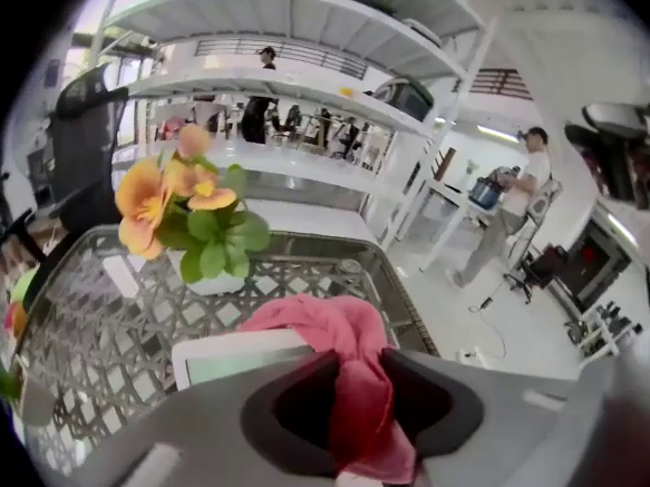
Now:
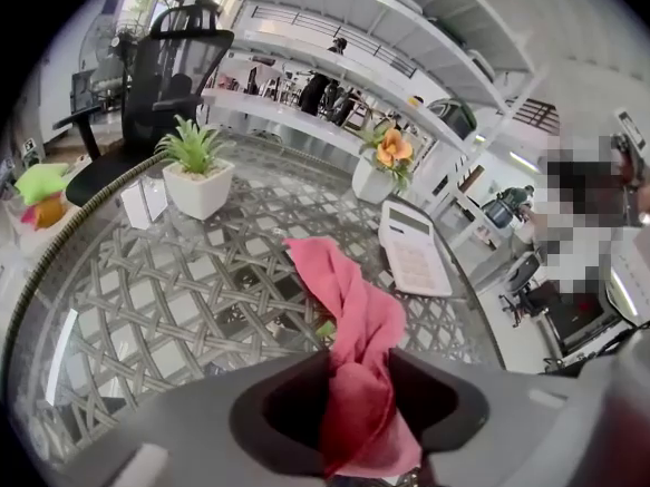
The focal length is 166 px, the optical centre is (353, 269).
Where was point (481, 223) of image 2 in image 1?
[466, 210]
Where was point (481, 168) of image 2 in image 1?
[452, 150]
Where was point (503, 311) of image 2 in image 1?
[511, 290]
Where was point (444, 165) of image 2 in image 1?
[410, 157]
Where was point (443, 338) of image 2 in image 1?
out of view
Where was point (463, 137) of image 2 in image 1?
[421, 119]
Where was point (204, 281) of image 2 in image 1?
moved
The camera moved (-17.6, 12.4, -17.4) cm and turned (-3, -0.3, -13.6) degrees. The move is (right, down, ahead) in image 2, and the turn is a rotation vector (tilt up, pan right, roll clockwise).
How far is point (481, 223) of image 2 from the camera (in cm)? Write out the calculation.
Same point in image 1: (466, 210)
Lens distortion: too large to triangulate
Depth ≈ 127.1 cm
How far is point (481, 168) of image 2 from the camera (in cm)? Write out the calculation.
Same point in image 1: (452, 150)
Lens distortion: too large to triangulate
Depth ≈ 304.9 cm
